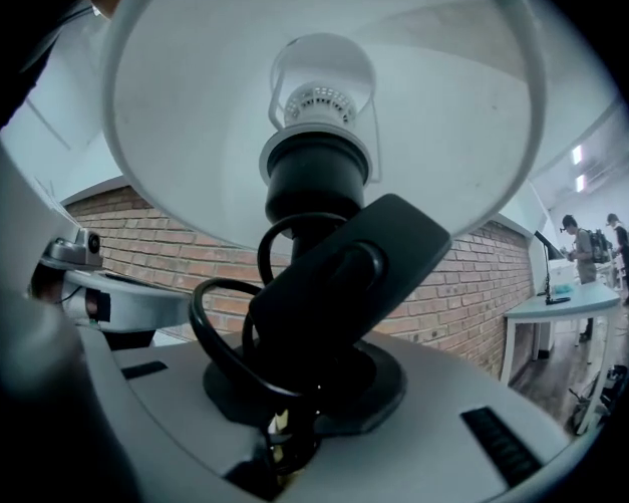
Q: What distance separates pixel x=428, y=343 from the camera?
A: 19.4 inches.
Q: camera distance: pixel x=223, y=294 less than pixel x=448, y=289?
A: Yes.
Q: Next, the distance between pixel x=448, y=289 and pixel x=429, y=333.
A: 9.1 inches.
